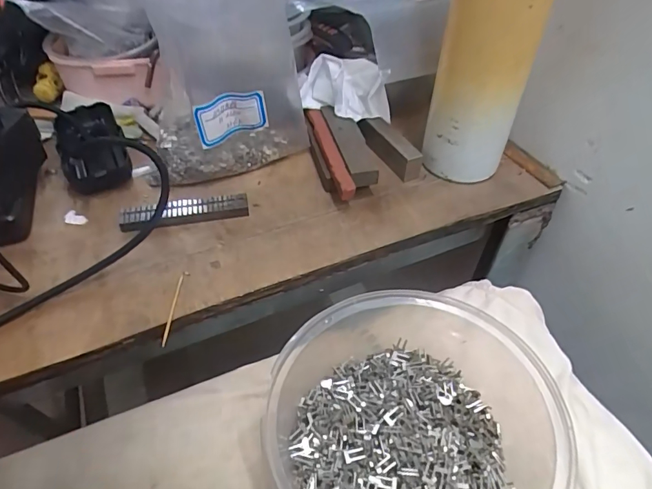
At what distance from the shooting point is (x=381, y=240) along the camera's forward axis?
0.355 metres

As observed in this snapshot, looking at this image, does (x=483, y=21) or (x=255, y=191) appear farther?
(x=255, y=191)

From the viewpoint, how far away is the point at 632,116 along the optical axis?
35.6 centimetres

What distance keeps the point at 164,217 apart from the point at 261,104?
0.117 metres

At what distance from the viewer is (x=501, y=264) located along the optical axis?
439 mm

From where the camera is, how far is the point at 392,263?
0.382 metres

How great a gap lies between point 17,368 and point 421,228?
0.290m

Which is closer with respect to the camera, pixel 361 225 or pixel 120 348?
pixel 120 348

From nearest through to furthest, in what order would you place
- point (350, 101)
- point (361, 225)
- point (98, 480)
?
point (98, 480) < point (361, 225) < point (350, 101)

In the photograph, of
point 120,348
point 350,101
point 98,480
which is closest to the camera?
point 98,480

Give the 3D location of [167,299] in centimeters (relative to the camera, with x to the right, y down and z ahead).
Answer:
(-10.9, 3.8, 31.5)

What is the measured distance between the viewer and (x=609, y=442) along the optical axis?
286 mm

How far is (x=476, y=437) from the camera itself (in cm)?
24.3

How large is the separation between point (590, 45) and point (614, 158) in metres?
0.091

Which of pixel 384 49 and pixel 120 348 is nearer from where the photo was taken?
pixel 120 348

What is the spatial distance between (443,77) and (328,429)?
269mm

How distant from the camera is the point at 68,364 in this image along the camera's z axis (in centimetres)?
28.4

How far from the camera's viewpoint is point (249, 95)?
0.350 m

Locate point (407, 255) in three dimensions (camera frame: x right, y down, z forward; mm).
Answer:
(67, 9, 379)

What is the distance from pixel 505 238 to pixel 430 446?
0.797ft

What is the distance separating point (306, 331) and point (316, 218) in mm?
143

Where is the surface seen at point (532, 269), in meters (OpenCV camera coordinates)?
(0.204, 0.024, 0.451)

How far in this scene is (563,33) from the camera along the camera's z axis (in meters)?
0.347
